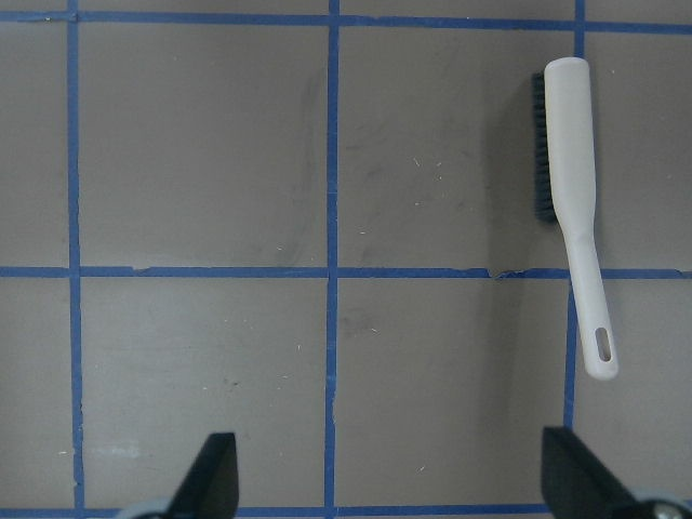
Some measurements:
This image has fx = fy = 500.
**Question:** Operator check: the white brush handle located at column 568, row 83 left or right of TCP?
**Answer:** Right for the white brush handle located at column 568, row 83.

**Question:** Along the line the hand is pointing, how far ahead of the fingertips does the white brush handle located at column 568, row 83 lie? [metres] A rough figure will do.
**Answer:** Approx. 0.29 m.

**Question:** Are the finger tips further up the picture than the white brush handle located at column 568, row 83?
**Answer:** No.

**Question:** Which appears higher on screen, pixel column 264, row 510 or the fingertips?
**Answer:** The fingertips are higher in the photo.

